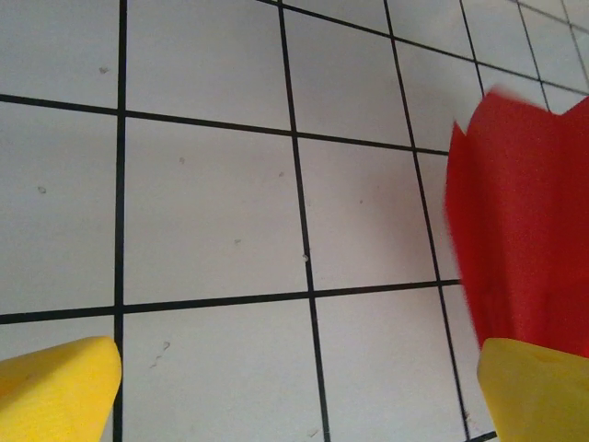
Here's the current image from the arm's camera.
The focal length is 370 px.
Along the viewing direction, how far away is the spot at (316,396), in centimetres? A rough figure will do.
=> 19 centimetres
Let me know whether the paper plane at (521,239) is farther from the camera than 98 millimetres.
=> yes
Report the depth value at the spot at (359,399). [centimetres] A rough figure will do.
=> 20 centimetres
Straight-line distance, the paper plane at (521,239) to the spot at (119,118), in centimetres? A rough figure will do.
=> 21 centimetres
